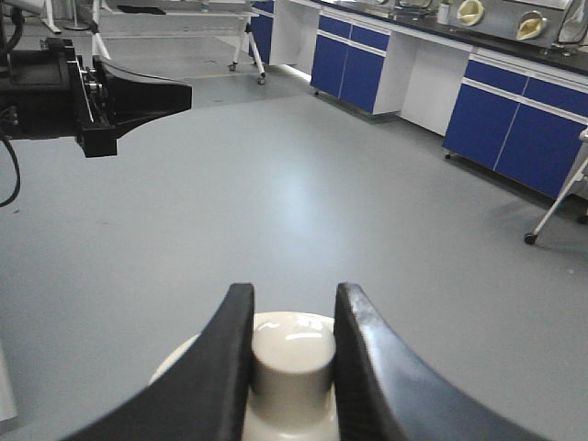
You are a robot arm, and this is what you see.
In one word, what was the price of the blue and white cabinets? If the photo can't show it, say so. Unknown
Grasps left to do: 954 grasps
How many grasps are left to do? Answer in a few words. 954 grasps
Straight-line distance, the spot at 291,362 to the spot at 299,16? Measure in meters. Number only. 4.55
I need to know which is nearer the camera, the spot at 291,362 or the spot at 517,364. spot at 291,362
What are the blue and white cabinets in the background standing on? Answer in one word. Floor
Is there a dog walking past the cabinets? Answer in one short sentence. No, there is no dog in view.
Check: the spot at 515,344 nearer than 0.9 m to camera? no
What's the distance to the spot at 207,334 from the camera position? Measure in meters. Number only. 0.09
